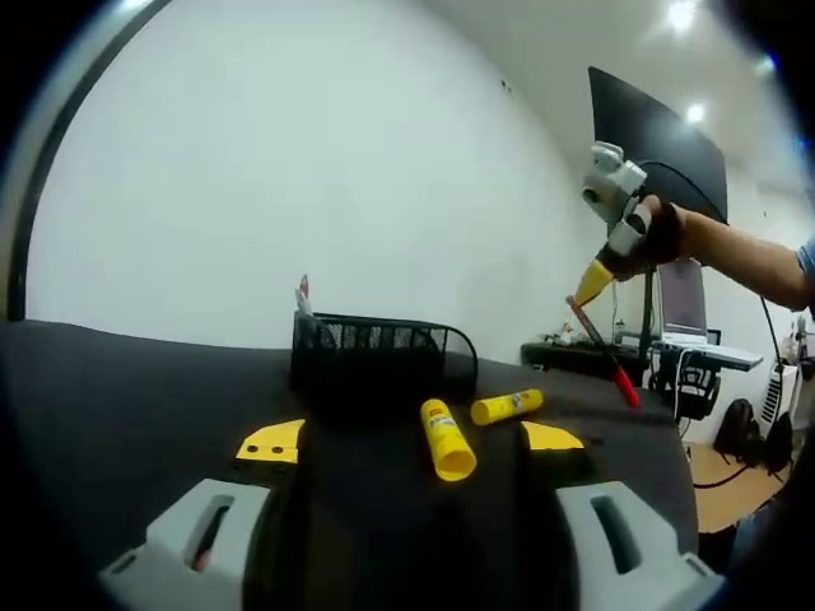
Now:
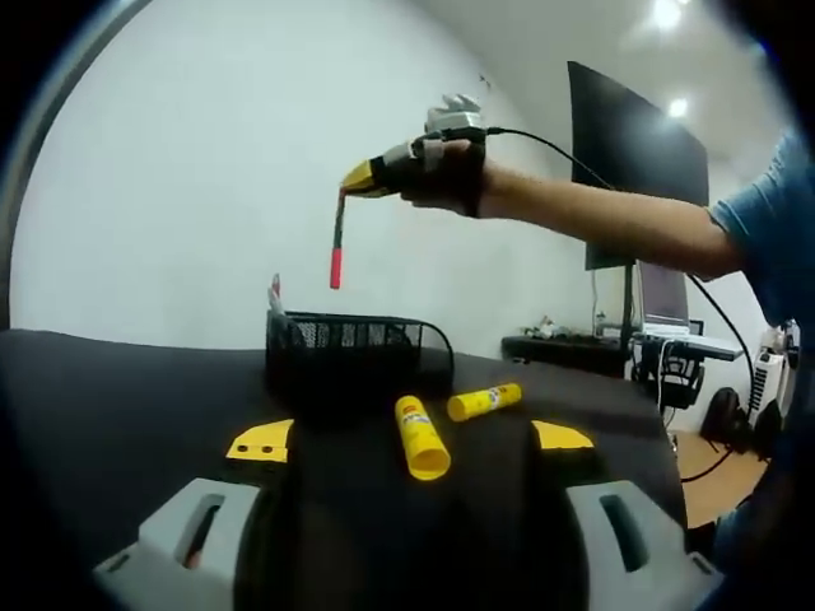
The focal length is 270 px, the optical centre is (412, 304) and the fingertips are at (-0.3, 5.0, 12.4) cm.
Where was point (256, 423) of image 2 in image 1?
[269, 423]
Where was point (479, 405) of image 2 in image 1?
[502, 410]
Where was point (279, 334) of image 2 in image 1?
[306, 334]
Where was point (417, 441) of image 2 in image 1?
[444, 443]
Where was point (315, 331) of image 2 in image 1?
[342, 333]
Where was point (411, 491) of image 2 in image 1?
[433, 493]
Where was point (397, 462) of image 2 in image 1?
[423, 464]
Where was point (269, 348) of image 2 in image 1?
[295, 348]
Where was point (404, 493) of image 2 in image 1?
[424, 494]
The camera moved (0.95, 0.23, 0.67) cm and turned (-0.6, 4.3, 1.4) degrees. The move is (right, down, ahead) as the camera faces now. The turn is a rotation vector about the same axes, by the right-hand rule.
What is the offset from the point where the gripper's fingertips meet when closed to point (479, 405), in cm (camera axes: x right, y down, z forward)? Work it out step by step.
Same point in image 1: (502, 410)
Lens distortion: small
Corrected for the turn = (502, 410) rotated by (0.6, -4.3, -1.4) degrees = (482, 403)
Shift in x = 482 - 479 = 3 px, too small to triangulate
Depth by eye ≈ 28.4 cm
Right of the camera ≈ 7.6 cm
Down from the camera ≈ 11.4 cm
Offset = (right, down, depth) - fingertips = (7.6, 11.4, 28.4) - (-0.3, 5.0, 12.4) = (7.9, 6.4, 16.0) cm
If I closed now, would that point be between the fingertips? no
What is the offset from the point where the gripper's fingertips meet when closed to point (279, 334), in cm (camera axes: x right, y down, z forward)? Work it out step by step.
Same point in image 1: (306, 334)
Lens distortion: small
Corrected for the turn = (306, 334) rotated by (0.6, -4.3, -1.4) degrees = (283, 335)
Shift in x = 283 - 279 = 4 px, too small to triangulate
Depth by eye ≈ 27.5 cm
Right of the camera ≈ -14.8 cm
Down from the camera ≈ 3.3 cm
Offset = (right, down, depth) - fingertips = (-14.8, 3.3, 27.5) - (-0.3, 5.0, 12.4) = (-14.5, -1.7, 15.1) cm
If I closed now, would that point be between the fingertips? no
